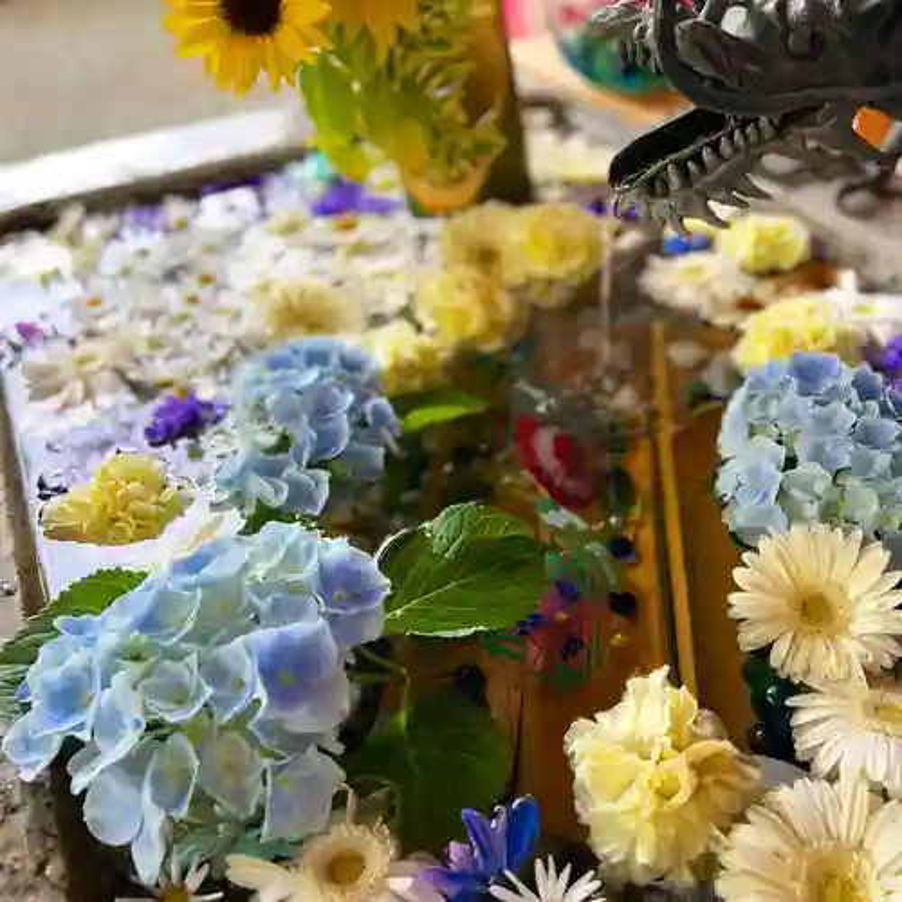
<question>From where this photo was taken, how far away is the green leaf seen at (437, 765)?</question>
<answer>Roughly 32 inches.</answer>
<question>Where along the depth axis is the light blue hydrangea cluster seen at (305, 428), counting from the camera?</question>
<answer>Roughly 36 inches.</answer>
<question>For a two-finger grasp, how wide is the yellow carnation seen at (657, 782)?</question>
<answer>Roughly 3 inches.</answer>
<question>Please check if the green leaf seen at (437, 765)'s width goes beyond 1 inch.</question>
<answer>Yes.</answer>
